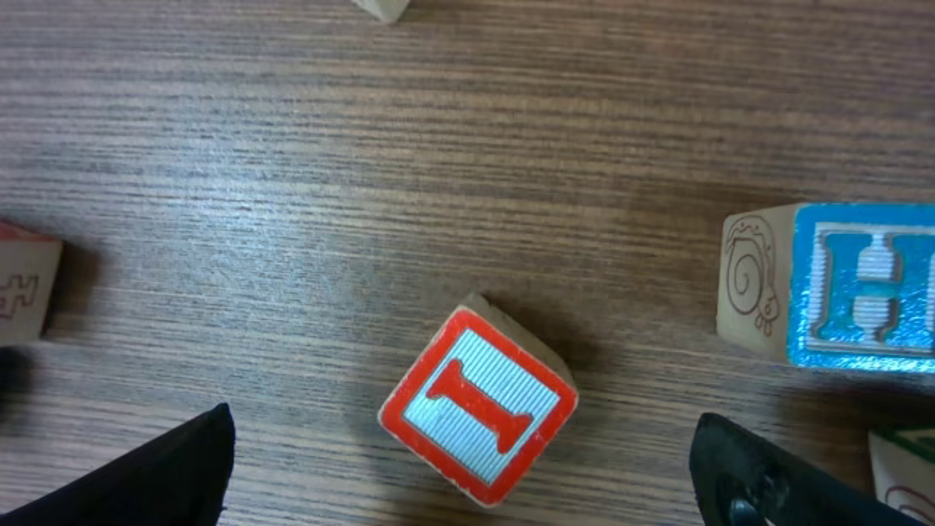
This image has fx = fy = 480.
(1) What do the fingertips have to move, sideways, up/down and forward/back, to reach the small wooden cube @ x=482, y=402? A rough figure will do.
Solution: right 4 mm, then up 8 mm, then forward 1 mm
